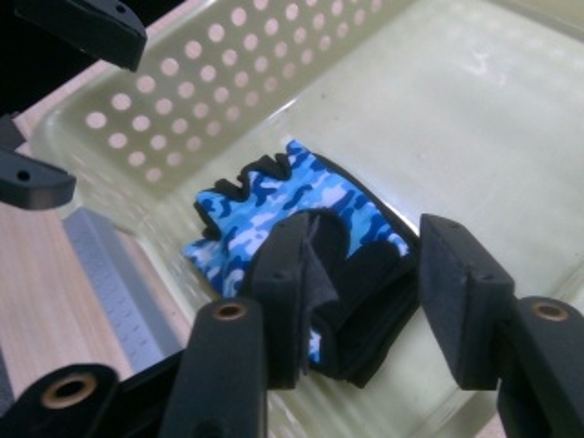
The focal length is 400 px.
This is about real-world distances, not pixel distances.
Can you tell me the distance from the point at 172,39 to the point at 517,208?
192mm

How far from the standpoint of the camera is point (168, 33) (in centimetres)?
19.9

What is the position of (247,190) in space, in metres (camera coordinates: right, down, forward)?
(-0.023, -0.015, 0.212)

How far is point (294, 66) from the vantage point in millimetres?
255

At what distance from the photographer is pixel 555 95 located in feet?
0.70

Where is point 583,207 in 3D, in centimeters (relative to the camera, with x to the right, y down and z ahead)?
(14.3, -0.6, 18.2)

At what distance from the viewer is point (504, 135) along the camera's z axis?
0.695 ft

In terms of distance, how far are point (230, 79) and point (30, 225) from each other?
0.17m

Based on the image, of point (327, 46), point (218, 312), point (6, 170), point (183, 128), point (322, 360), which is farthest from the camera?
point (327, 46)

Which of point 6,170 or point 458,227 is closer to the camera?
point 458,227

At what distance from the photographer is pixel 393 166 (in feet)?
0.73

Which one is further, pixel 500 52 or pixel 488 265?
pixel 500 52

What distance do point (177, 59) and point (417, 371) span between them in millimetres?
192

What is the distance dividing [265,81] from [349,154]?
2.76 inches

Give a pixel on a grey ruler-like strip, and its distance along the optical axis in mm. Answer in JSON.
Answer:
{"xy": [114, 281], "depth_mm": 139}

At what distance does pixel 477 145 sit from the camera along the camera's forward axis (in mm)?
214

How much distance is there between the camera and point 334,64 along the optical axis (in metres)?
0.27

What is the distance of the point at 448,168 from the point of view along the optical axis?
21.3cm
